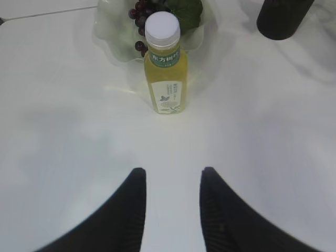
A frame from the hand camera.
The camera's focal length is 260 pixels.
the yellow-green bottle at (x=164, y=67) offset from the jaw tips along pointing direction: 23.7 cm
